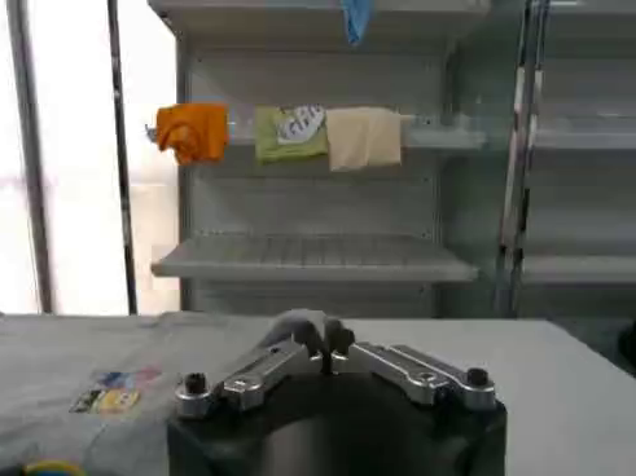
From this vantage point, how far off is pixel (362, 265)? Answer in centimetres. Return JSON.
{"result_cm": 118.9}
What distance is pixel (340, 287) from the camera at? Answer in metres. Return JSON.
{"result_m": 1.548}
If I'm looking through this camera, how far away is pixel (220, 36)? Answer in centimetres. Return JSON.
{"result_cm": 137.9}
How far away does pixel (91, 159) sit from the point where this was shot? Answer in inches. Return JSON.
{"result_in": 68.1}
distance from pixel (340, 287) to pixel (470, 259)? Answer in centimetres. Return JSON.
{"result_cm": 47.7}
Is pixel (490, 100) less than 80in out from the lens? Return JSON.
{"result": true}
